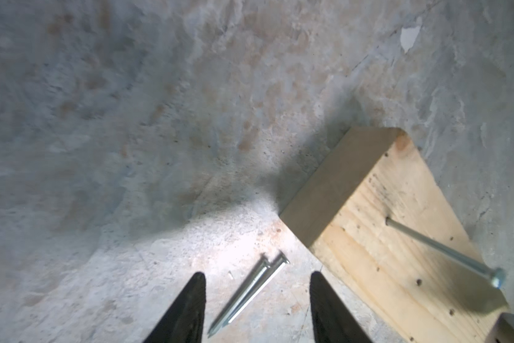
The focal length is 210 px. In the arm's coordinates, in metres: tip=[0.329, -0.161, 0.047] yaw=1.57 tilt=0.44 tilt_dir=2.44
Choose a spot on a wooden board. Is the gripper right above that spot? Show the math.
Wooden board: at (372, 180)
Where the gripper would land: (239, 237)
Offset right in the image ≈ 0.062 m
Offset up in the image ≈ 0.039 m
Image right, in the arm's axes = (cos(yaw), sin(yaw)) = (cos(1.57), sin(1.57)) = (0.001, 1.000)
Image up, in the arm's axes = (-sin(yaw), cos(yaw)) = (-1.000, 0.001)
Move = offset right × image right + offset up × image up = 0.062 × (0.001, 1.000) + 0.039 × (-1.000, 0.001) = (-0.039, 0.062) m
Target = tip + move = (0.329, -0.161) + (-0.039, 0.062) = (0.290, -0.099) m
Length of the move = √((-0.039)² + 0.062²) = 0.073 m
Lined up (within 0.02 m)? 0.073 ≥ 0.02, so no
